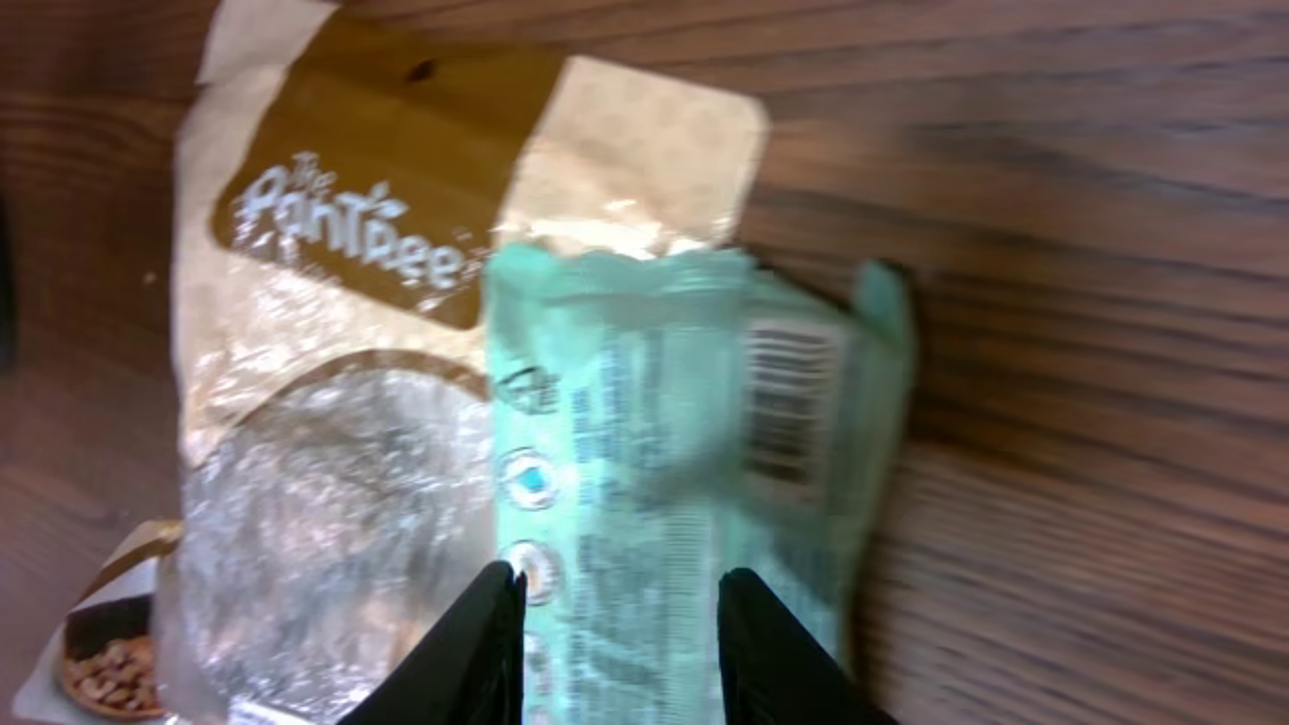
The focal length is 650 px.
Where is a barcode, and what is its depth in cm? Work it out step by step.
Pixel: (794, 349)
Edges: (794, 321), (794, 486)
Apparent size = 486 - 321 = 165 px
Physical size ≈ 2.8 cm
Distance from the camera = focal length × physical size / apparent size = 650 × 2.8 / 165 = 11.0 cm
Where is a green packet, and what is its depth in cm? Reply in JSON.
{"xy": [699, 393], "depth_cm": 10.9}
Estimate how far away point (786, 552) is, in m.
0.115
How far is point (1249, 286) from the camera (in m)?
0.095
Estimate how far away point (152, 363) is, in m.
0.237
